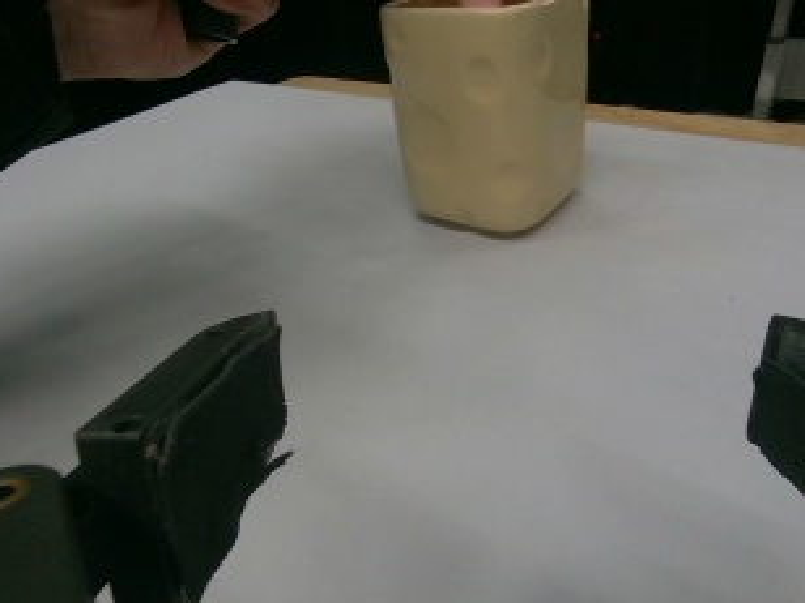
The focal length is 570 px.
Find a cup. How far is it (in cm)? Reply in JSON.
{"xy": [490, 61], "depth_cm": 24.4}
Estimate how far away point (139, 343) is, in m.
0.260
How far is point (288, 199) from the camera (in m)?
0.369
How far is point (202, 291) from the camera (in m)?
0.290
